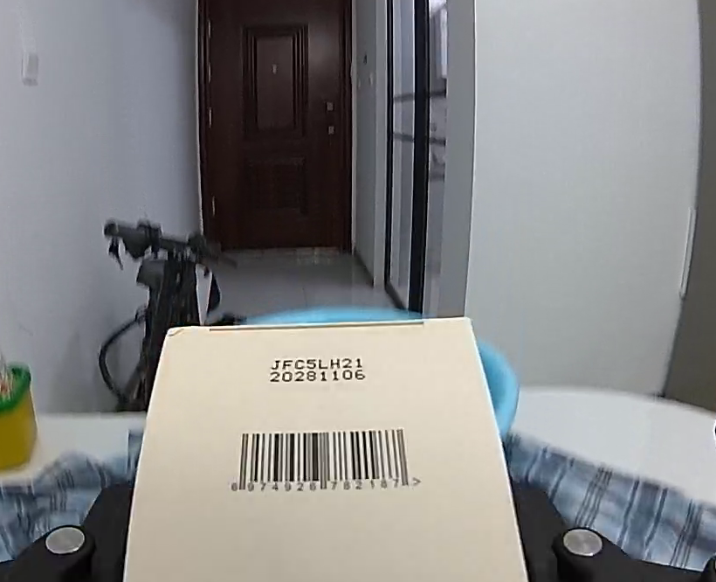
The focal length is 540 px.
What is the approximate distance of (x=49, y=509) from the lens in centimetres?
38.8

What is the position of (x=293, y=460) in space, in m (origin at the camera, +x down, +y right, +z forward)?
(0.026, -0.010, 0.079)

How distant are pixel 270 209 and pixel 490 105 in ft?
9.506

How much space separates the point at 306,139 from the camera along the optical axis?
4107 mm

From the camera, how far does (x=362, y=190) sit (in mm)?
3958

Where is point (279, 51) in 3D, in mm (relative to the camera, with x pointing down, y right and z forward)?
(-1866, -588, 3866)

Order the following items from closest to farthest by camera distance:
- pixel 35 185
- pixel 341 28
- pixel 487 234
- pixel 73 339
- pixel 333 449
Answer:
pixel 333 449 → pixel 35 185 → pixel 73 339 → pixel 487 234 → pixel 341 28

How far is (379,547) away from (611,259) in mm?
1947

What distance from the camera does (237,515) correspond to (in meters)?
0.072

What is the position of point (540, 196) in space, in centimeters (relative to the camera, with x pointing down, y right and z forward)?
(-31.1, 60.5, 168.1)

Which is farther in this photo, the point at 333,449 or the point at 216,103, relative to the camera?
the point at 216,103

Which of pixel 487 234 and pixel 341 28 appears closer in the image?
pixel 487 234

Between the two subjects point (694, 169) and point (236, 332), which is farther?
point (694, 169)

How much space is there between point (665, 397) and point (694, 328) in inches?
14.13

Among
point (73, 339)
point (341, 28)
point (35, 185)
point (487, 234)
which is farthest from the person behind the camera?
point (341, 28)

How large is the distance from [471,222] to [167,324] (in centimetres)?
99.5

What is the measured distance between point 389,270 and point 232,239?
1.502 m

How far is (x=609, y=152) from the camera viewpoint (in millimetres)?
1659

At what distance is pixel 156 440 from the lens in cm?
7.9

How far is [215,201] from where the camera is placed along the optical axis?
4.159 meters

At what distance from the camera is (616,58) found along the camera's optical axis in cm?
156.0

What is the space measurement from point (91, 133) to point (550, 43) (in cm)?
157.5

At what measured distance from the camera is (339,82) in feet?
13.118
